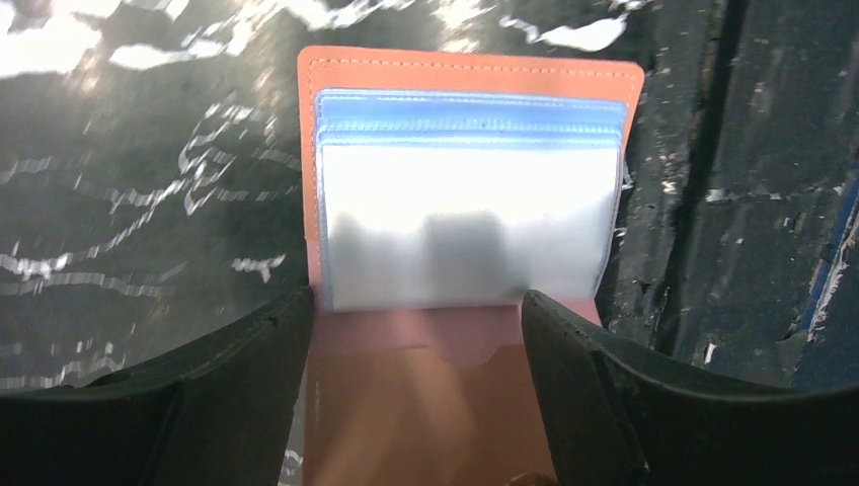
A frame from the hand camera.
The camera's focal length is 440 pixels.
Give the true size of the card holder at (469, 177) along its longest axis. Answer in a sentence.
Based on the photo, the length of the card holder at (469, 177) is estimated at 10 cm.
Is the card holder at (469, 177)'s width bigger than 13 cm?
no
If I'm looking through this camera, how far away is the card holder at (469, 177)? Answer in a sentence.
The card holder at (469, 177) is at a depth of 14 cm.
